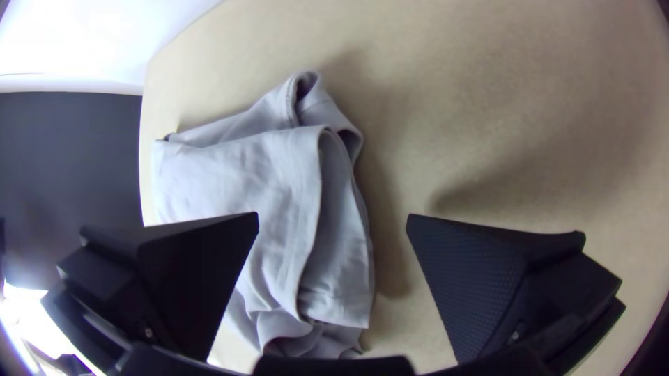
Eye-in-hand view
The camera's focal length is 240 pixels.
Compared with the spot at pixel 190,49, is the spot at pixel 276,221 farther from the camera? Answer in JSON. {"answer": false}
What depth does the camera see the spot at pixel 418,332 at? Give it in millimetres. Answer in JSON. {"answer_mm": 117}
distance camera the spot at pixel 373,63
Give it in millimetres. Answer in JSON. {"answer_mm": 129}
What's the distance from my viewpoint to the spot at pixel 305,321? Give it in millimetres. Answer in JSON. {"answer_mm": 118}
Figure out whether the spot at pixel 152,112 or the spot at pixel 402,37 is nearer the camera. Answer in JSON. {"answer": "spot at pixel 402,37"}
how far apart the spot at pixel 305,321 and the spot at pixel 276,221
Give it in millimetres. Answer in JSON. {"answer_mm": 65}
